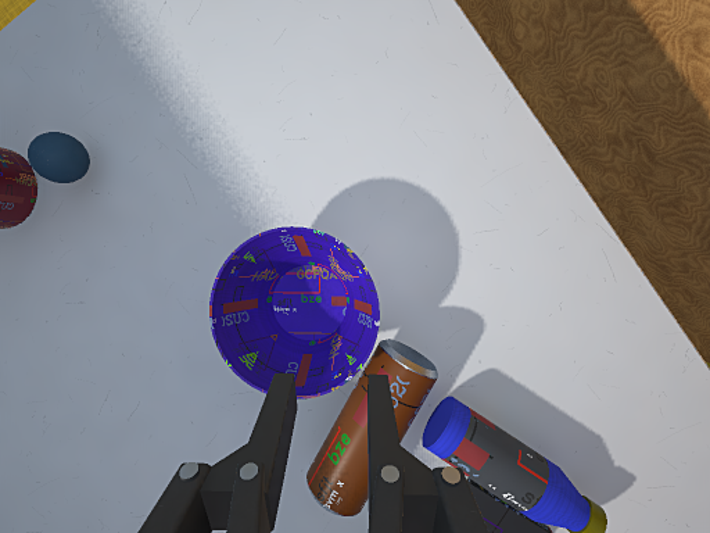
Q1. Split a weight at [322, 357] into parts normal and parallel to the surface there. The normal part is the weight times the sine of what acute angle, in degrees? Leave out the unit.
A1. 28

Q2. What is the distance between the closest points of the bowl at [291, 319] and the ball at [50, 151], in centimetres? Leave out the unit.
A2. 16.8

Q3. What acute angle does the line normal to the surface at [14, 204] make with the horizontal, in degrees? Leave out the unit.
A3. 0

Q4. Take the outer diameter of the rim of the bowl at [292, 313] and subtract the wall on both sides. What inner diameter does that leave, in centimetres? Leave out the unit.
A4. 12.2

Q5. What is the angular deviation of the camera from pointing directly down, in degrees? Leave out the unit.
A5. 6

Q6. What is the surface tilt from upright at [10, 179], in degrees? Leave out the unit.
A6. 0

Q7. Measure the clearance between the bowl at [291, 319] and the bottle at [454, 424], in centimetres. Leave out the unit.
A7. 8.1

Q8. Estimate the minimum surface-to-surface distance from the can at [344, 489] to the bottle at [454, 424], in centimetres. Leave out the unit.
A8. 1.7

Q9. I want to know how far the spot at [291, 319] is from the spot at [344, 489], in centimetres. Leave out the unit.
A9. 13.8

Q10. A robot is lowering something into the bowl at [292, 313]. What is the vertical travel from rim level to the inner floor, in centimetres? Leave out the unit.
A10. 5.7

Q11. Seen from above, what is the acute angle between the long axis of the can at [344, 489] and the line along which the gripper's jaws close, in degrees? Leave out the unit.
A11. 62

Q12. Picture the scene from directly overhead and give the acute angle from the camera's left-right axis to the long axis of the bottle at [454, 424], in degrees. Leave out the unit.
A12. 33

